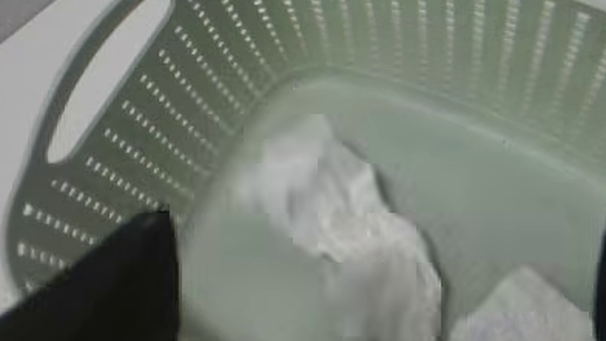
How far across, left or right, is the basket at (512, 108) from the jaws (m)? right 0.05
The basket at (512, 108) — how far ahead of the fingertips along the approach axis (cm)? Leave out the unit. 17
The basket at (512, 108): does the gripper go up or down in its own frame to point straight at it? down
